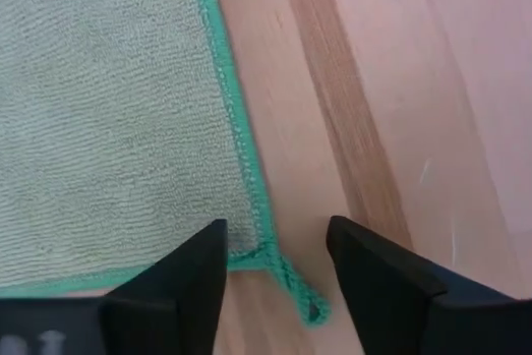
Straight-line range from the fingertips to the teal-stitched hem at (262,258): 0.010m.
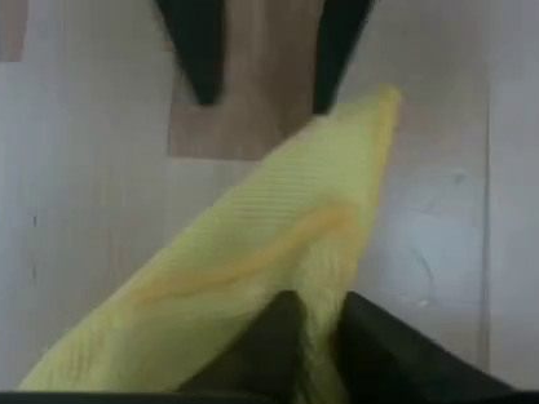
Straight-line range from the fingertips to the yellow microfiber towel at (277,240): 0.020m.
